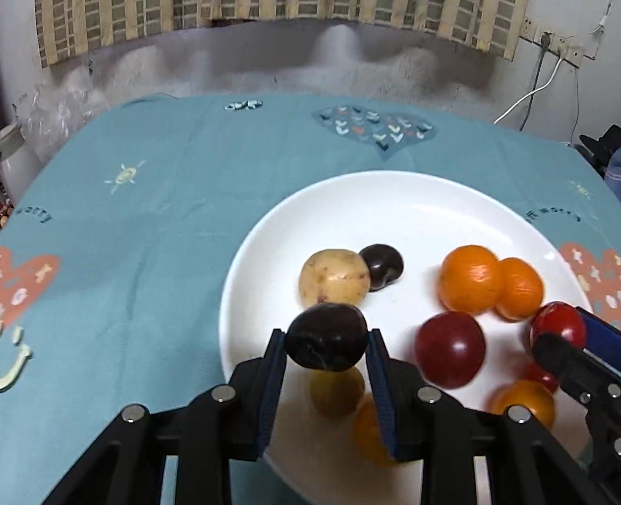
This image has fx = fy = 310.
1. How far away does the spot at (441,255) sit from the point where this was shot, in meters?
Around 0.218 m.
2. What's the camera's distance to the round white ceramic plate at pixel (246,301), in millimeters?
163 mm or so.
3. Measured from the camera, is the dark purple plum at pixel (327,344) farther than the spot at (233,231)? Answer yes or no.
No.
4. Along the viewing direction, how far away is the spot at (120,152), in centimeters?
I'd estimate 30.6 cm.
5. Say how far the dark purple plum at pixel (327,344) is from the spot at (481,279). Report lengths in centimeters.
Roughly 10.9 cm.
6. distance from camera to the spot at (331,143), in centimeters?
Somewhere near 30.6 cm.
